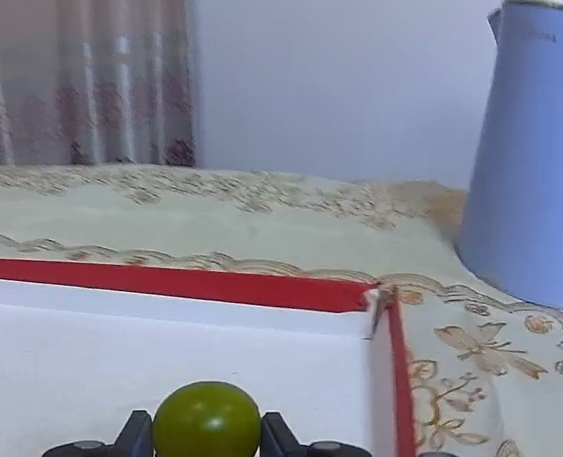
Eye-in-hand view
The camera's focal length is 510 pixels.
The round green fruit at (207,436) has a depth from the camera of 12.2 centimeters.
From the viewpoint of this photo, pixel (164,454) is 12.6 centimeters away.
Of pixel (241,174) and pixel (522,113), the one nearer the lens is pixel (522,113).
